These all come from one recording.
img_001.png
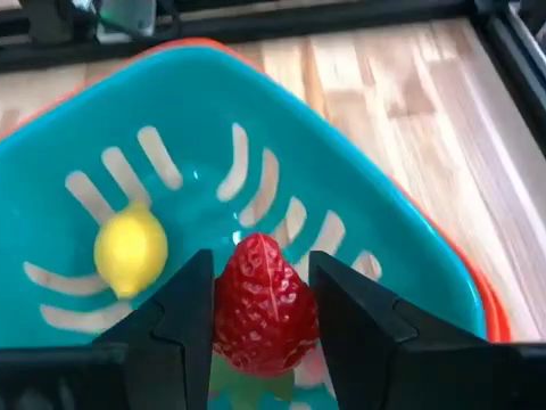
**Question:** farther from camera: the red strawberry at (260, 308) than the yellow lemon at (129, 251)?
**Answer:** Nope.

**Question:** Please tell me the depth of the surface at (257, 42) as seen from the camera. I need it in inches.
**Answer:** 13.3 inches.

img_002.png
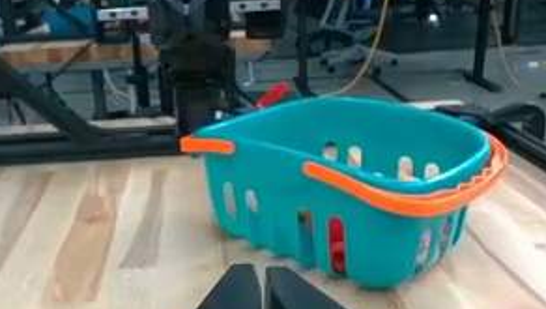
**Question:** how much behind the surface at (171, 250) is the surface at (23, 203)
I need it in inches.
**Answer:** 4.0 inches.

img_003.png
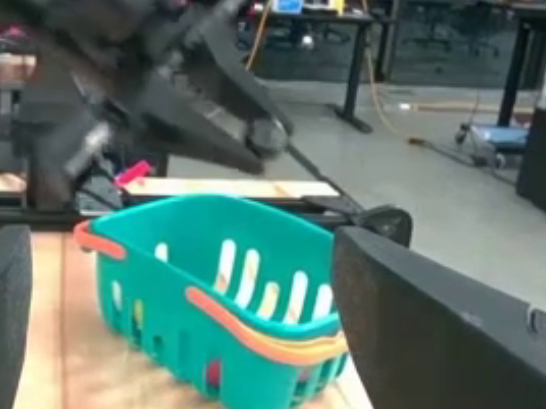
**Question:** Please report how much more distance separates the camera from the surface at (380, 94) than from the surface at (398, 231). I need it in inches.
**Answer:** 177.8 inches.

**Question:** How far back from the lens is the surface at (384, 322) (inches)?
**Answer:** 3.8 inches.

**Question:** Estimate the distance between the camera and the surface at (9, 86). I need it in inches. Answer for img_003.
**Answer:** 62.8 inches.

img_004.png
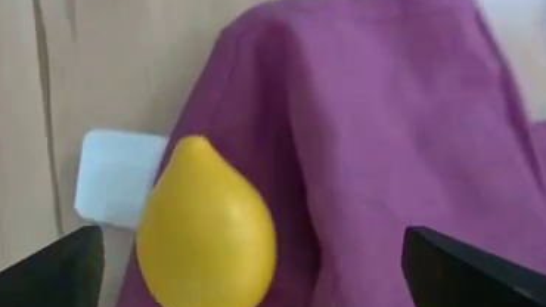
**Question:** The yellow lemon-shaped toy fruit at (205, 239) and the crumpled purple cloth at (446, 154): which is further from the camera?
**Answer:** The crumpled purple cloth.

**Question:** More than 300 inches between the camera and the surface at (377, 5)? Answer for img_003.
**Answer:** Nope.

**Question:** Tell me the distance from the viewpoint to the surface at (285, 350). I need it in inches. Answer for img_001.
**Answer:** 3.7 inches.

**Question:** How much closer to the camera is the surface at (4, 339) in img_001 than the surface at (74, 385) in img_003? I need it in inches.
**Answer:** 14.3 inches.

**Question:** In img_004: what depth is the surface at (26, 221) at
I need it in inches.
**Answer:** 6.3 inches.

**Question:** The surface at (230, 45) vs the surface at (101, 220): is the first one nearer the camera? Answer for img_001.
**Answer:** Nope.

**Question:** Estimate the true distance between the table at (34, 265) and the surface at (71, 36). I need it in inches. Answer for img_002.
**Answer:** 58.7 inches.

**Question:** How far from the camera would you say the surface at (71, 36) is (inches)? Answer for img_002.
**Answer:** 72.4 inches.

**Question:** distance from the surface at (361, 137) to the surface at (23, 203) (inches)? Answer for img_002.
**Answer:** 13.9 inches.

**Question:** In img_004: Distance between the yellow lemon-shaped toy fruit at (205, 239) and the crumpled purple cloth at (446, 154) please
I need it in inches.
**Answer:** 4.1 inches.

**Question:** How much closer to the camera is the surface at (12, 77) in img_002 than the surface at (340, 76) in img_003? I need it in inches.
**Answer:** 186.2 inches.

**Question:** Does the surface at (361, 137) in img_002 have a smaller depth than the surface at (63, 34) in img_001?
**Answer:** Nope.

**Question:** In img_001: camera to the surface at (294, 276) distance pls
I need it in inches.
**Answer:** 3.9 inches.

